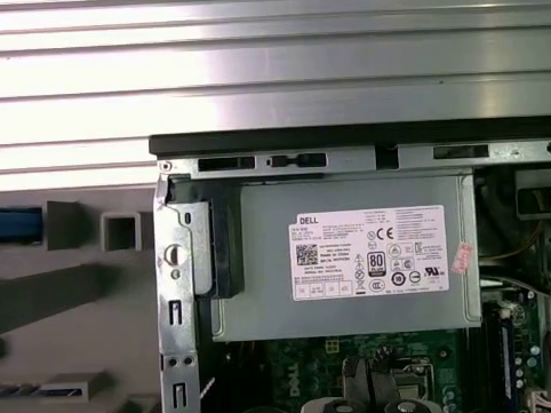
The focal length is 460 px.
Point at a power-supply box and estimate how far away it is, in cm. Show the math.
Position in the image: (352, 257)
Edges: (243, 262), (471, 248)
Apparent size = √((471 - 243)² + (262 - 248)²) = 228 px
Real size ≈ 11.3 cm
Depth = focal length × real size / apparent size = 460 × 11.3 / 228 = 22.8 cm
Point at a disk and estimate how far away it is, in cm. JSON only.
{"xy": [4, 223], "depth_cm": 29.7}
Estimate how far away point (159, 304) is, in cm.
20.8
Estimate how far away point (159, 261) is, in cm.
20.9
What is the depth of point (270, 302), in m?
0.222
